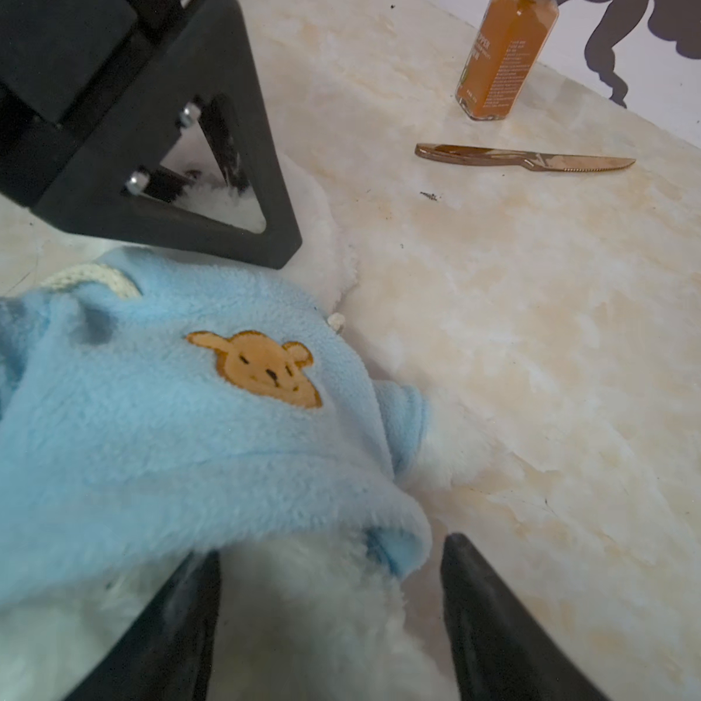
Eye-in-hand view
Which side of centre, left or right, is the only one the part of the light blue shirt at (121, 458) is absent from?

right

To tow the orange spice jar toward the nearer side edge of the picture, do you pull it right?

yes

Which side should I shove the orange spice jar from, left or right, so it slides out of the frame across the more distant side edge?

right

